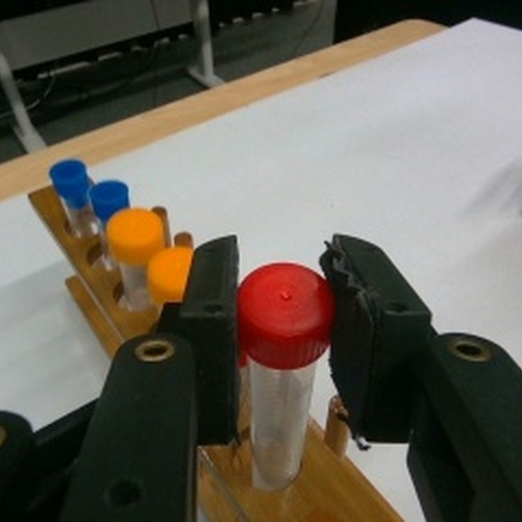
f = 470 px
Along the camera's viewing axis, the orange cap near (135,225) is eighteen centimetres out.
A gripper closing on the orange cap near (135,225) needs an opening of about two centimetres.
